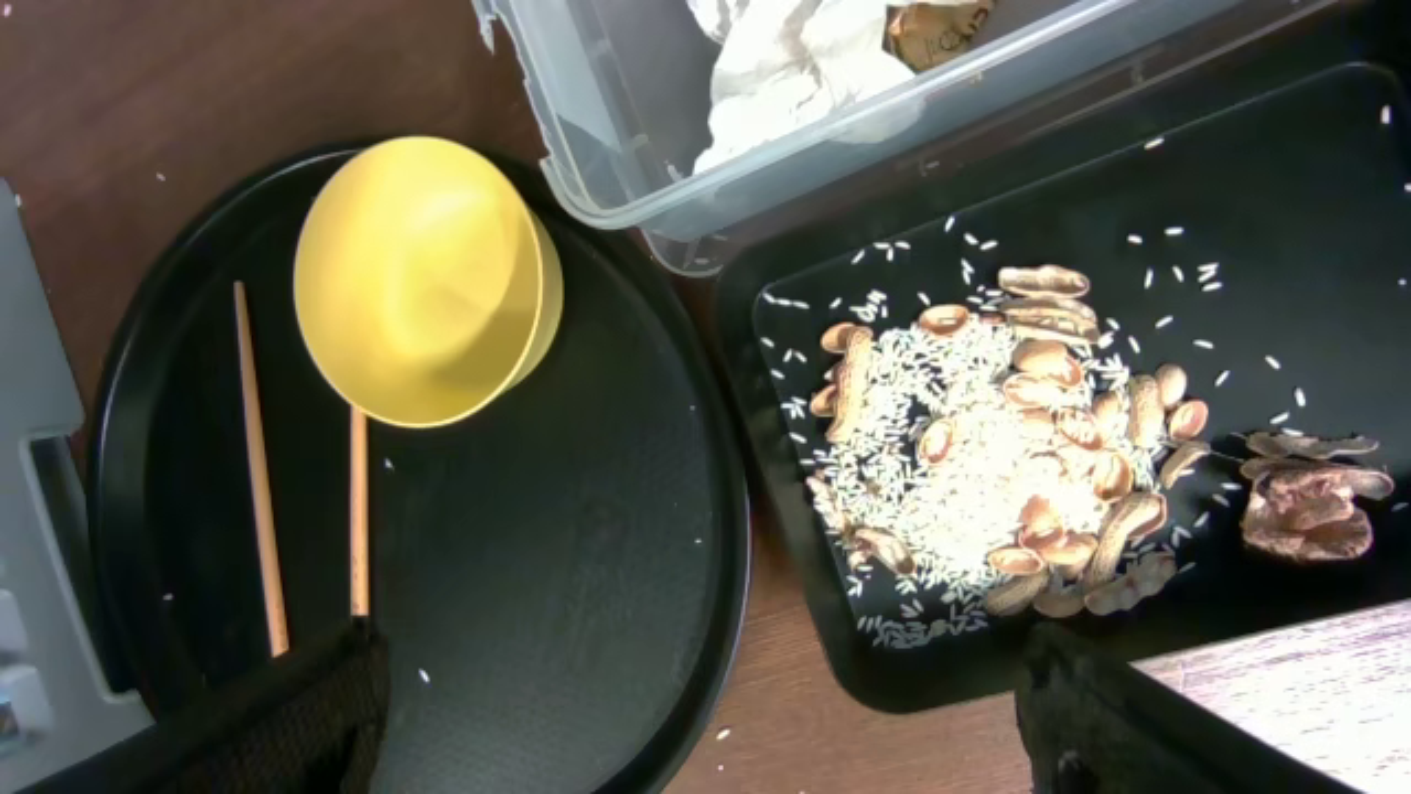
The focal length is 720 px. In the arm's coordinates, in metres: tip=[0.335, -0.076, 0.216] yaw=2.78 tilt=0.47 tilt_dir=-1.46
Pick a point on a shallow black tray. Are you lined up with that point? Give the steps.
Shallow black tray: at (1275, 173)
Spot straight below the gripper: (817, 470)
Error right in the image ≈ 0.168 m
Error up in the image ≈ 0.116 m
Image right, in the arm's axes = (cos(yaw), sin(yaw)) = (cos(2.78), sin(2.78)) = (-0.935, 0.354)
Image up, in the arm's axes = (-sin(yaw), cos(yaw)) = (-0.354, -0.935)
Move = error right · image right + error up · image up = 0.168 · (-0.935, 0.354) + 0.116 · (-0.354, -0.935) = (-0.198, -0.049) m
New position = tip + move = (0.335, -0.076) + (-0.198, -0.049) = (0.137, -0.125) m
Distance to move = √((-0.198)² + (-0.049)²) = 0.204 m
Lined up (within 0.02 m)? 0.204 ≥ 0.02, so no
